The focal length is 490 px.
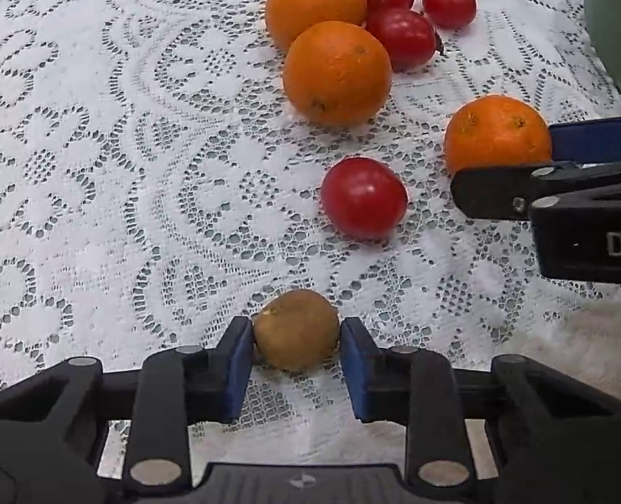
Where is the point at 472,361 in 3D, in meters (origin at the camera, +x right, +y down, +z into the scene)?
(0.061, 0.042, 0.177)

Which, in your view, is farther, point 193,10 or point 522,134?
point 193,10

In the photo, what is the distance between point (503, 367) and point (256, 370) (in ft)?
0.30

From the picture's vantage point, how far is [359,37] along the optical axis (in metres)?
0.18

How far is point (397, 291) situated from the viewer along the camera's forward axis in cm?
18.5

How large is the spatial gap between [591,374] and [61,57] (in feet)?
0.95

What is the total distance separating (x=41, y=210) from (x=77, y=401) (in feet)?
0.42

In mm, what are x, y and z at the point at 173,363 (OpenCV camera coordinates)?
(-29, 24, 101)

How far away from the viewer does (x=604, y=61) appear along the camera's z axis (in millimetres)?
240

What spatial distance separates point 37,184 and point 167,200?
0.196 ft

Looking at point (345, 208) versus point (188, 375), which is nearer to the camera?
point (188, 375)

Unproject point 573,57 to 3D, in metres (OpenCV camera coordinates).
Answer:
(0.165, -0.118, 0.257)

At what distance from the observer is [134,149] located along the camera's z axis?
196 mm

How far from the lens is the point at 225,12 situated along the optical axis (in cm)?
23.3

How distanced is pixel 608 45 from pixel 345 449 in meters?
0.26

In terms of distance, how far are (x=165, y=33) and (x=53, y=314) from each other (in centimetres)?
14.8

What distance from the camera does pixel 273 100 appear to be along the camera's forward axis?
213 millimetres

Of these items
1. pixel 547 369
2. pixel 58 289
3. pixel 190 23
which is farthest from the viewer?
pixel 190 23

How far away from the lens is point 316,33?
0.18m

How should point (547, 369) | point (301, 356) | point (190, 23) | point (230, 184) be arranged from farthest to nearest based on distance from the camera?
1. point (190, 23)
2. point (230, 184)
3. point (301, 356)
4. point (547, 369)

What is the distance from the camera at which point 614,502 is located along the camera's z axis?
50 millimetres

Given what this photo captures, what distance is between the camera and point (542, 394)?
8.9 centimetres

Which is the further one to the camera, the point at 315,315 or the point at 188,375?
the point at 315,315
